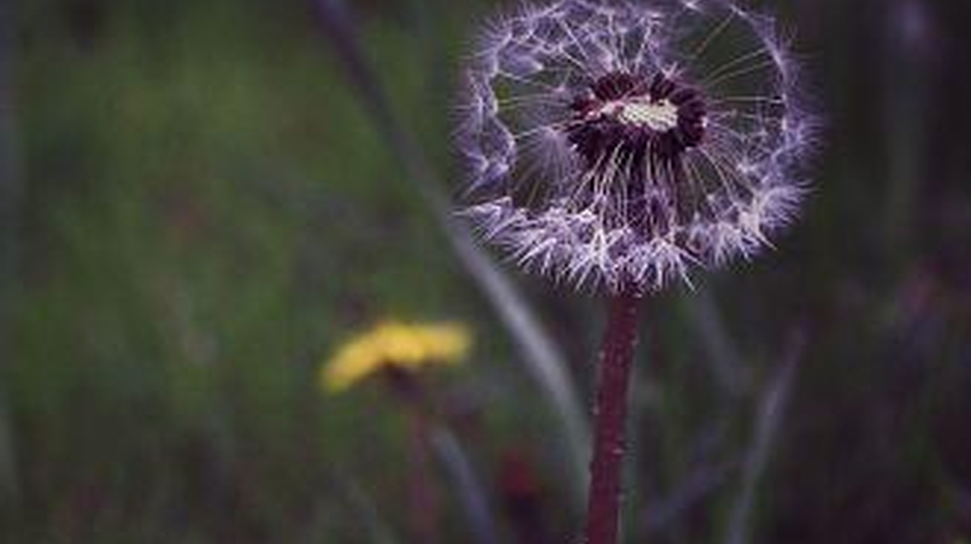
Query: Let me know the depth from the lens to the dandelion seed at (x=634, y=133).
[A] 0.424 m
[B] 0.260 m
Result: B
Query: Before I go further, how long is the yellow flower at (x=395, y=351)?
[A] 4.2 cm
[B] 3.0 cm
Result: B
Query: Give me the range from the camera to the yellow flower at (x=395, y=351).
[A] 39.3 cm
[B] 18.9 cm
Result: A
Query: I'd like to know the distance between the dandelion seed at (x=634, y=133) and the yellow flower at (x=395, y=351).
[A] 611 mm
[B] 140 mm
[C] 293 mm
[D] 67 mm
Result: B
